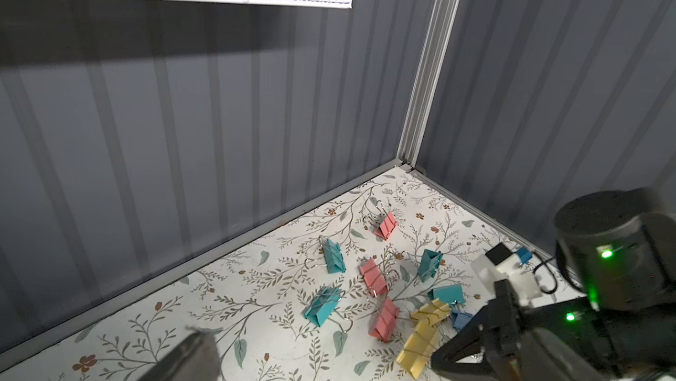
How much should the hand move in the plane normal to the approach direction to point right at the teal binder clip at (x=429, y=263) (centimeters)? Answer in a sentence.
The alignment correction needed for the teal binder clip at (x=429, y=263) in the gripper frame is 10 cm right and 26 cm down.
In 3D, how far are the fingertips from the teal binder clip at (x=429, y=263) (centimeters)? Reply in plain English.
Straight-line range from the fingertips to the teal binder clip at (x=429, y=263): 41 cm.
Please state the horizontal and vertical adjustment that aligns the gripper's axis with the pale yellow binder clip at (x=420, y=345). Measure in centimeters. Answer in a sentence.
Aligning the claw with the pale yellow binder clip at (x=420, y=345) in the gripper frame takes 7 cm right and 27 cm down.
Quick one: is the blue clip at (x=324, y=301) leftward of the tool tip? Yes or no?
Yes
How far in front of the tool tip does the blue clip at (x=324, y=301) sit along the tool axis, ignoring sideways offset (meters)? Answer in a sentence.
The axial distance from the jaws to the blue clip at (x=324, y=301) is 0.24 m.
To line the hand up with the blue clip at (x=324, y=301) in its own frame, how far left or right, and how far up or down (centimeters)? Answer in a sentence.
In the gripper's frame, pointing the fingers straight at the blue clip at (x=324, y=301) calls for a shift of 5 cm left and 26 cm down.
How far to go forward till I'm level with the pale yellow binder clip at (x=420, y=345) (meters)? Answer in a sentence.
In the pointing direction, the distance still to close between the jaws and the pale yellow binder clip at (x=420, y=345) is 0.19 m.
